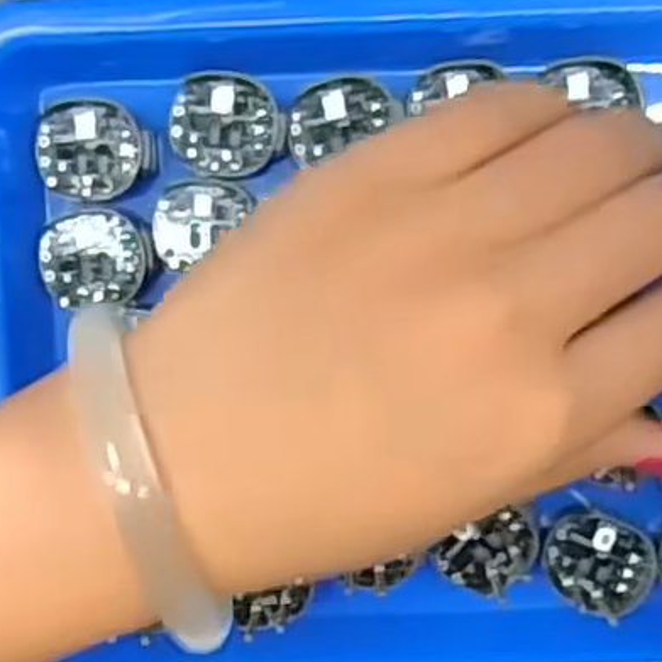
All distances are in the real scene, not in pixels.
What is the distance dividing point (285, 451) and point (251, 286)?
3.0 centimetres

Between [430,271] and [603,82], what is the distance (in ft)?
0.35

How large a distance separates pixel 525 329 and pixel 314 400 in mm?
39

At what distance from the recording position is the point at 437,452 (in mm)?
188

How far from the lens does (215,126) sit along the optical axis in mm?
266

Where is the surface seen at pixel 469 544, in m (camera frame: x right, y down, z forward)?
(0.036, 0.056, 0.276)

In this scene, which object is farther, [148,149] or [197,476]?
[148,149]

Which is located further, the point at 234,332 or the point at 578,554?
the point at 578,554

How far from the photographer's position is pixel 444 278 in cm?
18.7

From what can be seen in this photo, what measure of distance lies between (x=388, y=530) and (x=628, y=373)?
5.3cm

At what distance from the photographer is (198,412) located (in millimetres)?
183

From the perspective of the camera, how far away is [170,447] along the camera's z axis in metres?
0.18

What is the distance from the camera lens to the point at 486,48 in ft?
0.84

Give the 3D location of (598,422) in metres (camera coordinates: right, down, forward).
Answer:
(0.048, 0.017, 0.192)

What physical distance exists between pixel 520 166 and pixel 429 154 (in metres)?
0.02

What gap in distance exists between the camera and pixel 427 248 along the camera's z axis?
0.618 ft

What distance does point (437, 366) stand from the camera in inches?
7.27

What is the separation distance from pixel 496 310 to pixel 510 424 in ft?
0.07

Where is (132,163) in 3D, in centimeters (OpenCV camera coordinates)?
(-4.9, -4.2, 26.7)

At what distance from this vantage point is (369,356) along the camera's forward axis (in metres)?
0.18

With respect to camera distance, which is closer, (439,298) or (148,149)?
(439,298)
